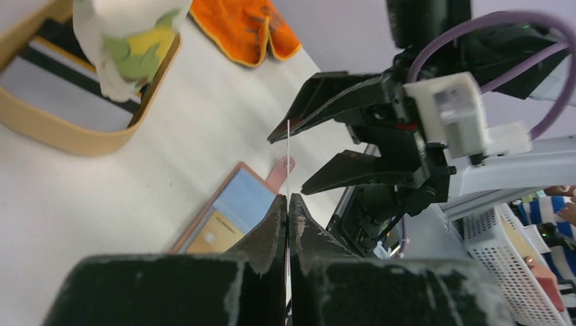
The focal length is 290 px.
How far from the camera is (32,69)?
0.222m

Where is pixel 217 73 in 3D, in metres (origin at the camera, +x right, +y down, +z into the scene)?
(-0.104, -0.125, 0.404)

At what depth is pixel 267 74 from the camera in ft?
1.622

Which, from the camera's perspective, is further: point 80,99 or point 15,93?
point 80,99

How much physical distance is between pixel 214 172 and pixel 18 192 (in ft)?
0.526

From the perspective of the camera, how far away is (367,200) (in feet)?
1.548

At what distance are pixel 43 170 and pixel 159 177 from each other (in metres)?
0.085

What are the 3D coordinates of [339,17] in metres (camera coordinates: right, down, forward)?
(0.105, -0.332, 0.660)

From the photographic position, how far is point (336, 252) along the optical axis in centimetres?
7.4

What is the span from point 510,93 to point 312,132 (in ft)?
0.927

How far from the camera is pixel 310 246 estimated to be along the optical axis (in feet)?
0.266

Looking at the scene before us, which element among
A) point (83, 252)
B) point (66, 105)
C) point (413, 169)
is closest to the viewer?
point (83, 252)

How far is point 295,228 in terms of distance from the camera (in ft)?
0.316

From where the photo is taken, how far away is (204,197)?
299 mm

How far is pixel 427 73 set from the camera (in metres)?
0.268

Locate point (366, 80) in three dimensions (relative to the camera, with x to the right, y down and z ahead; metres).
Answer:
(0.061, -0.069, 0.241)

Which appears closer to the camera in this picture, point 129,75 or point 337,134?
point 129,75

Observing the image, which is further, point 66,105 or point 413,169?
point 413,169

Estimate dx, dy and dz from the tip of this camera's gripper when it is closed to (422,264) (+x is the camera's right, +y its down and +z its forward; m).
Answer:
(0.017, -0.007, -0.117)

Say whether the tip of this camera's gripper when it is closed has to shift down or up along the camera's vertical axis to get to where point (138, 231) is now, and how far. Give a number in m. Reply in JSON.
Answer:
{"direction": "down", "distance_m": 0.038}

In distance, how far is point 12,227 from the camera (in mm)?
190

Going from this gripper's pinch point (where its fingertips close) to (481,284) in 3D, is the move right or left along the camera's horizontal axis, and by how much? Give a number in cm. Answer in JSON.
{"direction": "right", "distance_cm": 2.2}

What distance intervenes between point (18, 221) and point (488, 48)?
398mm

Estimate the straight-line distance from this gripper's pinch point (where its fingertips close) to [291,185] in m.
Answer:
0.254

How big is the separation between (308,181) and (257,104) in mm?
164

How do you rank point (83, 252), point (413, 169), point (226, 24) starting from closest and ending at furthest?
point (83, 252)
point (413, 169)
point (226, 24)

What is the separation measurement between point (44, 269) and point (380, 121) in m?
0.281
